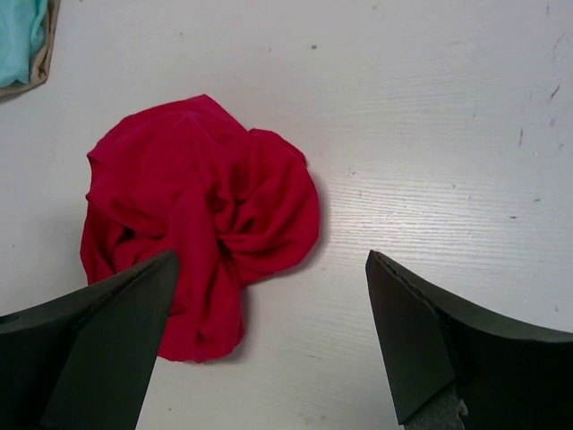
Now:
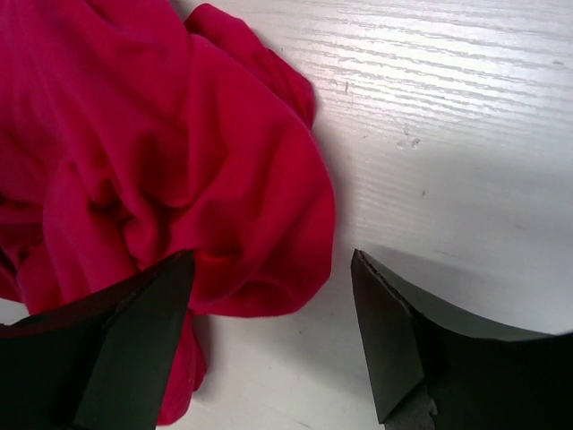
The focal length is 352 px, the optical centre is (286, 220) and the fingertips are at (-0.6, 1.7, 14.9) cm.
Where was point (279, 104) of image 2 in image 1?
[290, 154]
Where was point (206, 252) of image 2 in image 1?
[255, 220]
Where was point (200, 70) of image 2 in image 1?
[255, 143]
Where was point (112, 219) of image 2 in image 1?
[211, 206]
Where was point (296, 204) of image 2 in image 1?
[299, 194]
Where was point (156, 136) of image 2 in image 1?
[238, 165]
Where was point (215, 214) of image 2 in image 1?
[261, 199]
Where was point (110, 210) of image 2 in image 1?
[211, 201]
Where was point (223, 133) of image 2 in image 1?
[265, 166]
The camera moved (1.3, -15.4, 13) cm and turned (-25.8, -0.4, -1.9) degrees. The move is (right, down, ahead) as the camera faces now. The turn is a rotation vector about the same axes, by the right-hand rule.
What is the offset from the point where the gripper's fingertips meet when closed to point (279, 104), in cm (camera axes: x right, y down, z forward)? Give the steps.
Match in image 1: (290, 154)
Lens distortion: small
Without the rotation = (290, 154) rotated by (25.8, 0.4, 1.9) degrees = (299, -39)
Shift in y = -39 − 104 = -143 px
Pixels from centre = -39 − 220 = -259 px
Depth = (focal length × move down − pixels from centre × move ahead) / shift = (352 × (-15.4) − (-259) × 13) / (-143) = (-5420.8 − (-3367)) / (-143) = -2053.8 / (-143) = 14.4 cm
Right of the camera = (x − centre x) × depth / focal length = (279 − 286) × 14.4 / 352 = -0.3 cm
Down from the camera = (y − centre y) × depth / focal length = (104 − 220) × 14.4 / 352 = -4.7 cm
From the fingertips = (right, down, depth) − fingertips = (-0.3, -4.7, 14.4) − (-0.6, 1.7, 14.9) = (0.3, -6.4, -0.5) cm
Between the fingers? no
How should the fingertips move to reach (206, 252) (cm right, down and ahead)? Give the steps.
Match in image 1: (255, 220)
Lens distortion: small
Without the rotation = (255, 220) rotated by (25.8, 0.4, 1.9) degrees = (257, 49)
Shift in y = 49 − 252 = -203 px
Pixels from centre = 49 − 220 = -171 px
Depth = (focal length × move down − pixels from centre × move ahead) / shift = (352 × (-15.4) − (-171) × 13) / (-203) = (-5420.8 − (-2223)) / (-203) = -3197.8 / (-203) = 15.8 cm
Right of the camera = (x − centre x) × depth / focal length = (206 − 286) × 15.8 / 352 = -3.6 cm
Down from the camera = (y − centre y) × depth / focal length = (252 − 220) × 15.8 / 352 = 1.4 cm
From the fingertips = (right, down, depth) − fingertips = (-3.6, 1.4, 15.8) − (-0.6, 1.7, 14.9) = (-3.0, -0.3, 0.9) cm
Between the fingers? maybe
